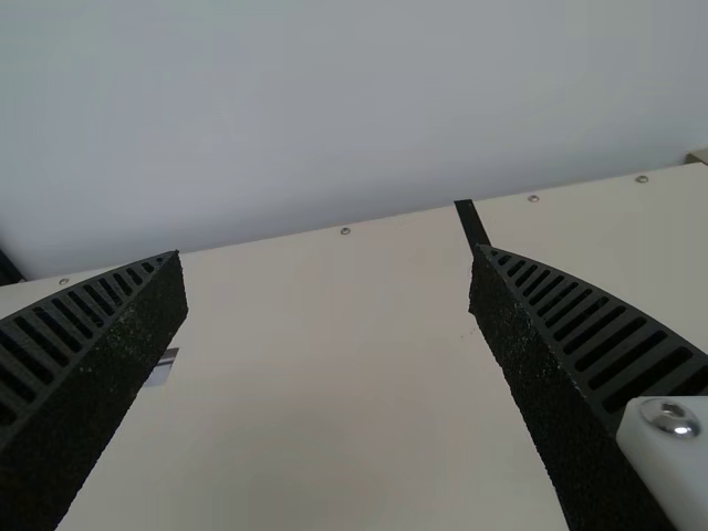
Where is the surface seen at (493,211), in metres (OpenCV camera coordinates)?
(0.181, -0.069, 0.566)

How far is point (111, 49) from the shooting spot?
0.514 m

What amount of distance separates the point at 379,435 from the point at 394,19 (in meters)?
0.456

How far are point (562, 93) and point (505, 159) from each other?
109 mm

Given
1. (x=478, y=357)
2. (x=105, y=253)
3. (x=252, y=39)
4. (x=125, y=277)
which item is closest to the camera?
(x=125, y=277)

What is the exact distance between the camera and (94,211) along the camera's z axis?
2.143ft

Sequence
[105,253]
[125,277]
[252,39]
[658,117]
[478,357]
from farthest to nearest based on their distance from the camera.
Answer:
[105,253] > [658,117] > [252,39] > [478,357] > [125,277]

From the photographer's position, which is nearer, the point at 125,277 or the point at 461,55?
the point at 125,277

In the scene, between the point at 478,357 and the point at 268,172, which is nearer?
the point at 478,357

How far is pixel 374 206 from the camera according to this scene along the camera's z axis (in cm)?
65.8

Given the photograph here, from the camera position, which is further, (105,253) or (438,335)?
(105,253)

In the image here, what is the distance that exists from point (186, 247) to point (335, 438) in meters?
0.458

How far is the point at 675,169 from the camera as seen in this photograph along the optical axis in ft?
1.830

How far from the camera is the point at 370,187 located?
0.641 meters

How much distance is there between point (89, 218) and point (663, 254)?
0.760m

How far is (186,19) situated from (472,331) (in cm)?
47.3

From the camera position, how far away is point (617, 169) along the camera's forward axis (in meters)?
0.621

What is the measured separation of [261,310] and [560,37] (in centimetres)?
49.1

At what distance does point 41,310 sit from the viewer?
0.084 m

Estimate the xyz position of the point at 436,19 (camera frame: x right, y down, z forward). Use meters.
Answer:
(0.096, -0.291, 0.510)

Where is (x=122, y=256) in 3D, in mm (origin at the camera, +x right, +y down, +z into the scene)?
(-381, -15, 708)

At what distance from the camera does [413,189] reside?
2.111ft

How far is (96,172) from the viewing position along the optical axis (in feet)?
2.008
